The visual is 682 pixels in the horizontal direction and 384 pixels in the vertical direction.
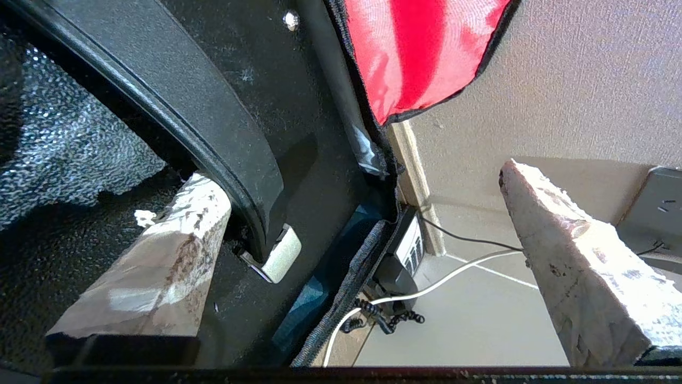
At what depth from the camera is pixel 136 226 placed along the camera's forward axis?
0.114 meters

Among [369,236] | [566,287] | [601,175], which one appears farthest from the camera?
[601,175]

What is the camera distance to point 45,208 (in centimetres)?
9.4

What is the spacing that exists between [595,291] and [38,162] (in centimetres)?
13.9

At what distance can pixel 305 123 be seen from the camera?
168mm

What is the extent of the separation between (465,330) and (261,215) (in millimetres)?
630

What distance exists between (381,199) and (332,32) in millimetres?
112

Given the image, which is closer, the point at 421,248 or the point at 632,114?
the point at 632,114

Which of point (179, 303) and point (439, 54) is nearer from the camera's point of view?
point (179, 303)

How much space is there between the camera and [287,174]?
0.169m

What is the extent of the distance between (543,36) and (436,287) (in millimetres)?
552

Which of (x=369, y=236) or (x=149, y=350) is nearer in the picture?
(x=149, y=350)

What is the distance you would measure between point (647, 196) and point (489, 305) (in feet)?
1.278

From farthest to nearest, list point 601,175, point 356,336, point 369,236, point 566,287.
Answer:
point 356,336
point 601,175
point 369,236
point 566,287

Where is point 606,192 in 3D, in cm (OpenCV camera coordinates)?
(27.2, -0.2, 35.5)

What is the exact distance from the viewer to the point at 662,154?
288 millimetres

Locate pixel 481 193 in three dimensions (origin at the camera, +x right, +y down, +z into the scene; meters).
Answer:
(0.189, -0.001, 0.474)

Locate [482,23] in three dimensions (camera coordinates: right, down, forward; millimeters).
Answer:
(101, -125, 250)

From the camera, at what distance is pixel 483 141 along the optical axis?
0.385m

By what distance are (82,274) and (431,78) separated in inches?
10.35

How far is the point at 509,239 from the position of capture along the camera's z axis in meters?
0.542

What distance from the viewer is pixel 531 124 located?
1.083ft

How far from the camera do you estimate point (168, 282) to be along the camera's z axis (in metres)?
0.071
